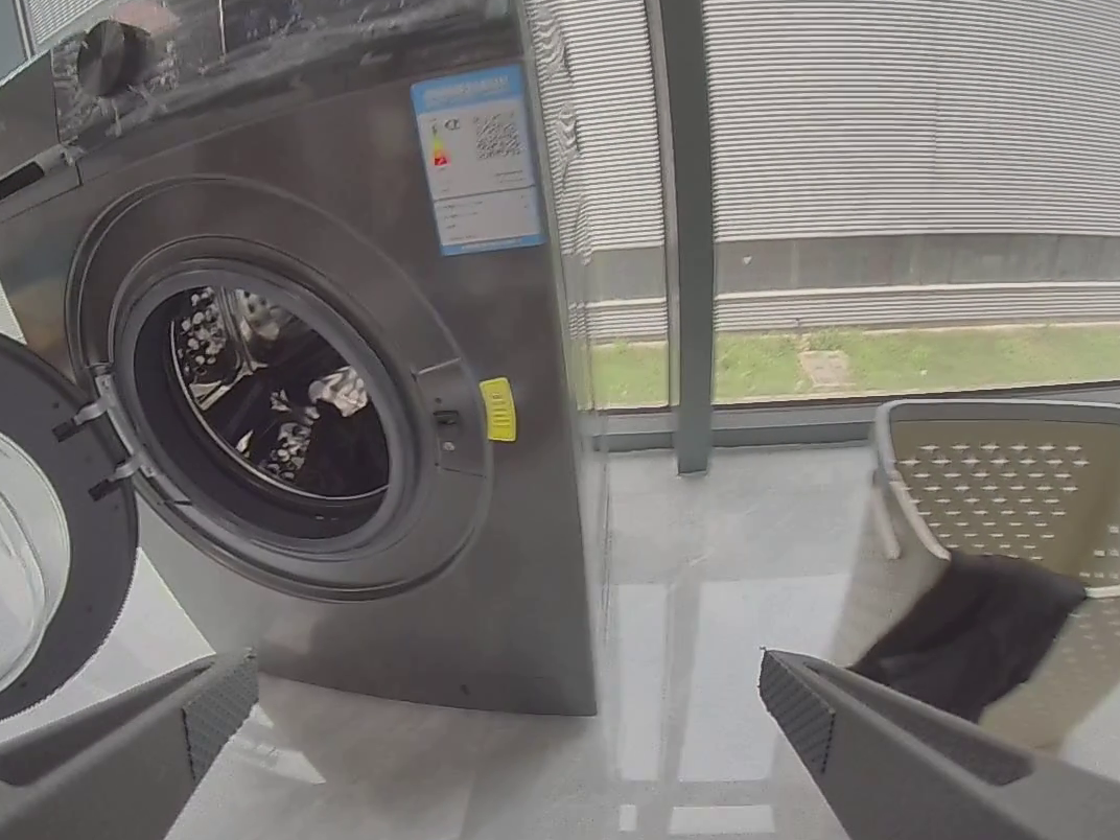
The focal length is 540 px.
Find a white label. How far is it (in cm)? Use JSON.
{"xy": [475, 146], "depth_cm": 31.5}
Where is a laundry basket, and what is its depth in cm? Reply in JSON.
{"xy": [956, 459], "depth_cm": 52.0}
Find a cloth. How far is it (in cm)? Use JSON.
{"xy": [935, 665], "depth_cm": 34.0}
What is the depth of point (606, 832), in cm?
49.7
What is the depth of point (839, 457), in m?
0.97
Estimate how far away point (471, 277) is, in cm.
36.0
